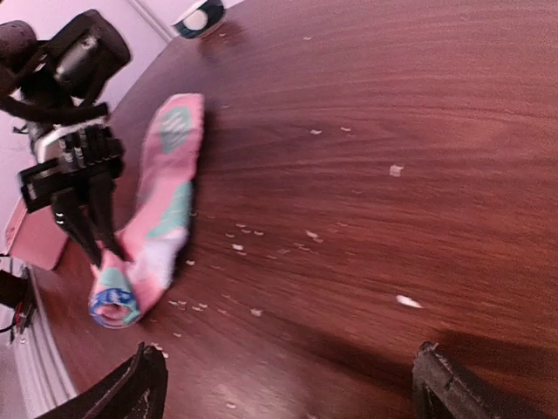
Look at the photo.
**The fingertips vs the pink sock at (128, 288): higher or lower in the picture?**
lower

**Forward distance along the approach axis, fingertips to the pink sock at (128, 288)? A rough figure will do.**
roughly 3 inches

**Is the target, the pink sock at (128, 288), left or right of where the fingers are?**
left

